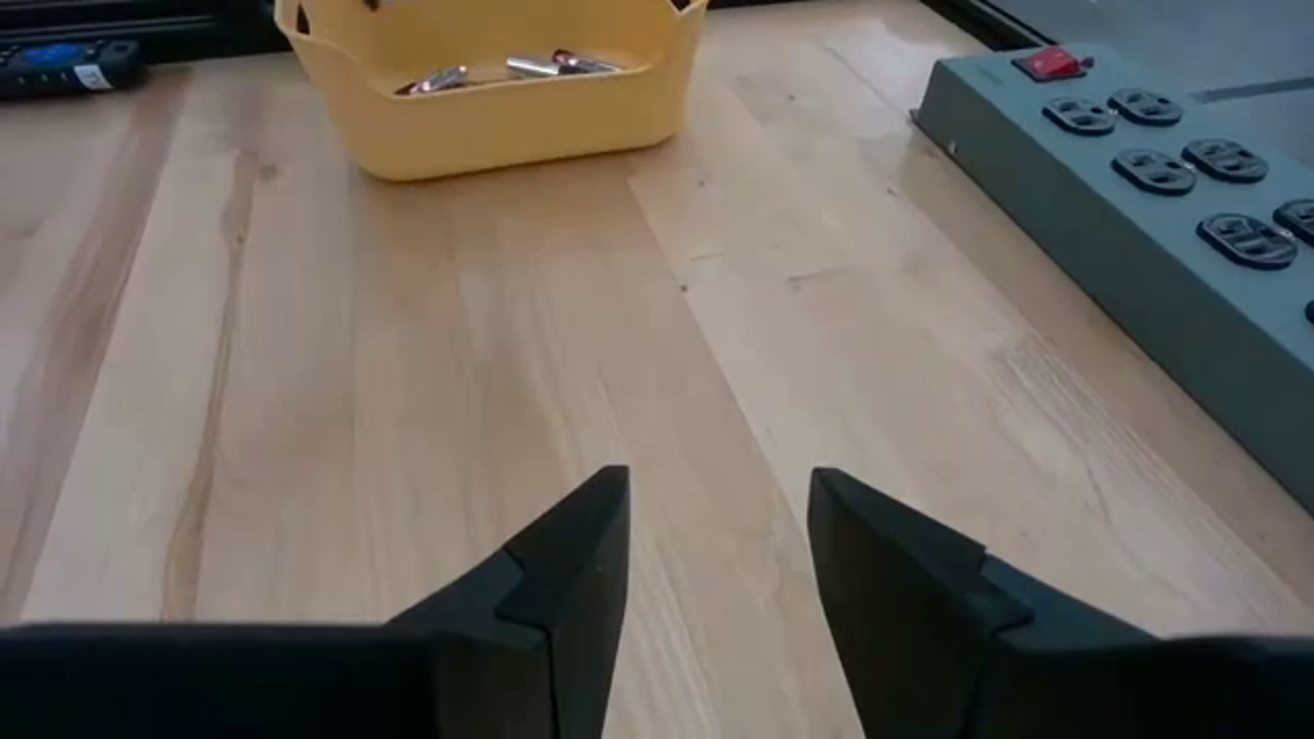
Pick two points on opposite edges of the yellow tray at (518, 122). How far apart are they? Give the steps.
Physical size ≈ 17.2 cm
Opposite edges: (321, 90), (684, 90)
Size in the image = 684 - 321 = 363 px
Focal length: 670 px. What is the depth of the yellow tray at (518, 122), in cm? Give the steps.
Distance from the camera = focal length * physical size / size in the image = 670 * 17.2 / 363 = 31.7 cm
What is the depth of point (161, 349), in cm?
26.2
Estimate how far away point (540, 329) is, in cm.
27.5
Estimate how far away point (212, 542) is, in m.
0.21
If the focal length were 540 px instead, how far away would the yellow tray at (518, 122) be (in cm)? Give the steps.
Distance from the camera = focal length * physical size / size in the image = 540 * 17.2 / 363 = 25.6 cm
